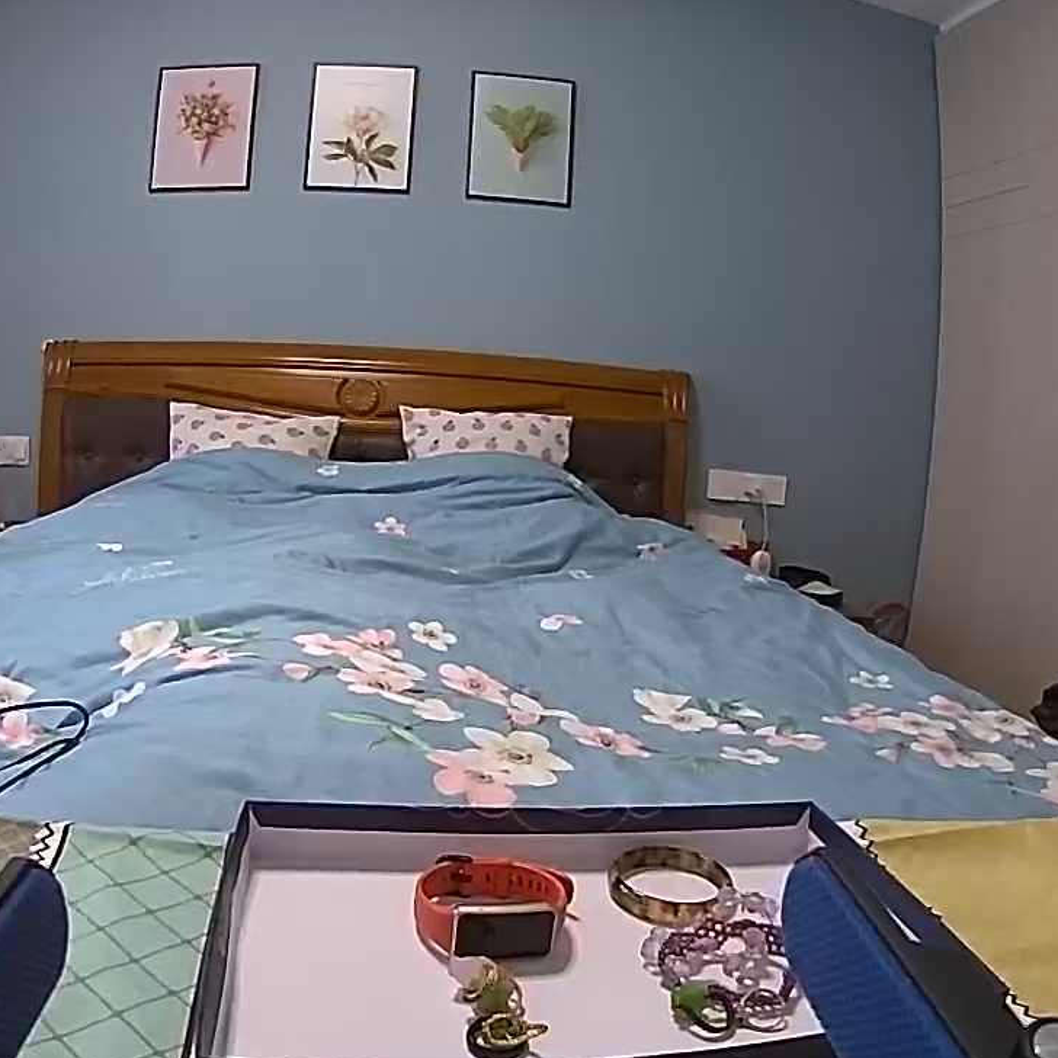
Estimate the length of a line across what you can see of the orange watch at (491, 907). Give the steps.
Actual size ~ 6.4 cm
Endpoints: (415, 904), (569, 912)
Size in the image = sqrt((569 - 415)**2 + (912 - 904)**2) = 154 px
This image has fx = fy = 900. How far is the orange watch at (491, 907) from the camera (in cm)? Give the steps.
Distance from the camera = focal length * actual size / size in the image = 900 * 6.4 / 154 = 37.4 cm
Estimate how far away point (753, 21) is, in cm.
222.8
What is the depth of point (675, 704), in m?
1.034
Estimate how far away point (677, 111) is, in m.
2.299
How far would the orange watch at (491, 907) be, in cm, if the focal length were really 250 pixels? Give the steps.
Distance from the camera = focal length * actual size / size in the image = 250 * 6.4 / 154 = 10.4 cm
